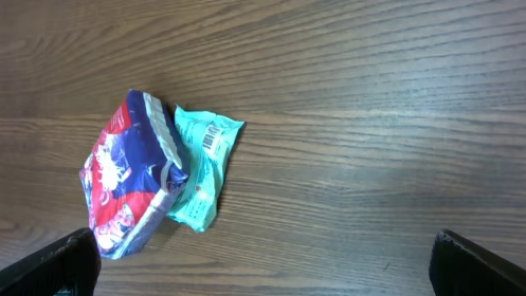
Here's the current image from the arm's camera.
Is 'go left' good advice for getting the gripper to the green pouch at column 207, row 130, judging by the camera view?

yes

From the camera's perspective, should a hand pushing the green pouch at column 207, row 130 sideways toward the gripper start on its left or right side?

left

